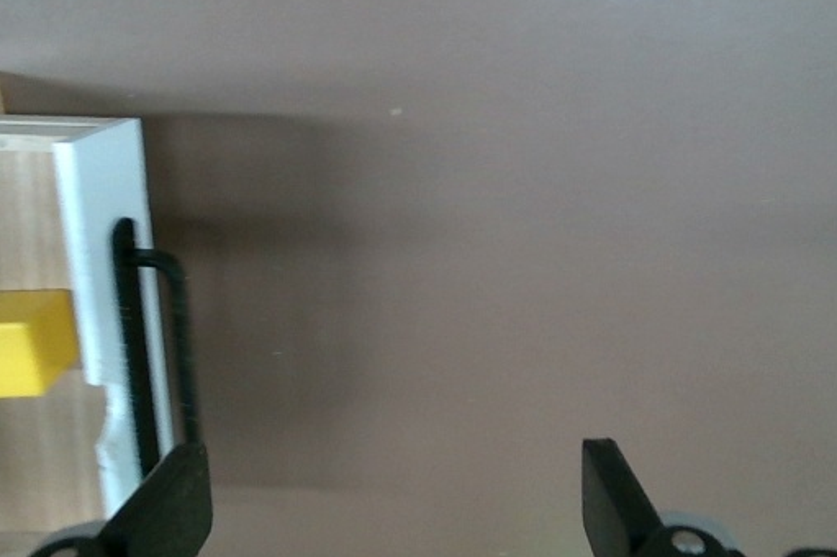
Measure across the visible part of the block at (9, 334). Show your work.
Physical size ~ 6.9 cm
Opposite edges: (7, 290), (12, 397)
Apparent size = sqrt((12 - 7)**2 + (397 - 290)**2) = 107 px
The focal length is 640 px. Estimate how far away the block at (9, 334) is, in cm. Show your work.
Distance = focal length * physical size / apparent size = 640 * 6.9 / 107 = 41.3 cm
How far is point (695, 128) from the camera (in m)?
0.492
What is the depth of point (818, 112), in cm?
48.5
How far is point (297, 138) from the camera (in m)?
0.504
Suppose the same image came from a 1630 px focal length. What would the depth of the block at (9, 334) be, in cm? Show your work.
Distance = focal length * physical size / apparent size = 1630 * 6.9 / 107 = 105.1 cm
